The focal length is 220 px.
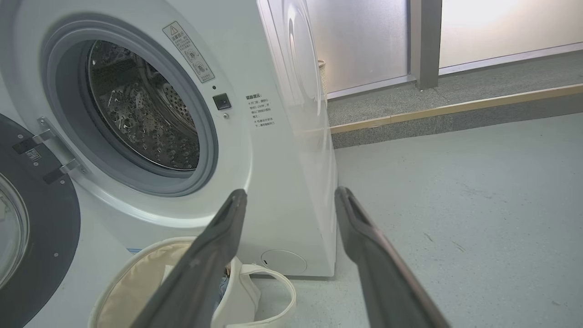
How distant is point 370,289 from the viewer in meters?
0.068

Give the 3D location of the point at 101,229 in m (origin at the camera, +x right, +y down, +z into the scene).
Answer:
(-0.499, 0.176, 0.585)

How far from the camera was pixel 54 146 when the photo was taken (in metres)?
0.434

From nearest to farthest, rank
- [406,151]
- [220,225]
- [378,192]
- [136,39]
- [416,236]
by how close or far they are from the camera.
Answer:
[220,225], [136,39], [416,236], [378,192], [406,151]

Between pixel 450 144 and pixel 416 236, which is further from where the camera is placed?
pixel 450 144

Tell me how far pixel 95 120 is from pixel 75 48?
16.7 cm

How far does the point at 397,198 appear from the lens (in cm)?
70.5

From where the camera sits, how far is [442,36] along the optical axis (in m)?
0.996

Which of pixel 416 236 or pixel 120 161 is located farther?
pixel 416 236

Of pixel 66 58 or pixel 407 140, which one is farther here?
pixel 407 140

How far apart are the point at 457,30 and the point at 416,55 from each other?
208 mm

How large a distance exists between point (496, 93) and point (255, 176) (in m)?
1.018

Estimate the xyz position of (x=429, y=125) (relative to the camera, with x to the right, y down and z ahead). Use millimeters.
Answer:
(585, -156, 918)

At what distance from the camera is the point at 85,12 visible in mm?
289

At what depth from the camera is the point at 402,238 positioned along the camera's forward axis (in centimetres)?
58.4

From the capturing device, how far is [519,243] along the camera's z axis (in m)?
0.482

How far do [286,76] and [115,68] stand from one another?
0.465 meters

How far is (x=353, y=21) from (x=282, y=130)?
979 millimetres

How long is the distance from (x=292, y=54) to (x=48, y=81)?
41.7 centimetres

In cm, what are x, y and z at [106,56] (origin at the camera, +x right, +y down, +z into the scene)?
(-38.6, -22.7, 46.1)

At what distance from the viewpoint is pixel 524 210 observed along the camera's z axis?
0.542m

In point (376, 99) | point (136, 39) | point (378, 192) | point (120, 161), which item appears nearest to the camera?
point (136, 39)

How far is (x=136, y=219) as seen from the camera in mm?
528
